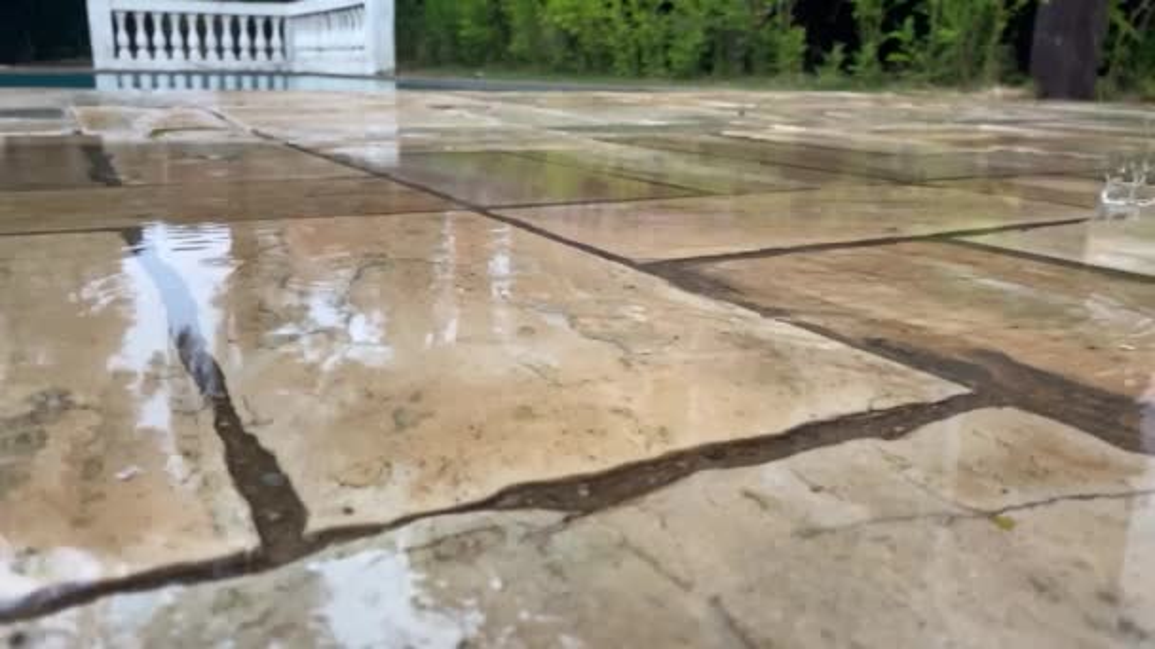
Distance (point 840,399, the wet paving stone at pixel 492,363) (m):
0.21
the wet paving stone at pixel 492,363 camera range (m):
0.93
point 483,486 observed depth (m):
0.77
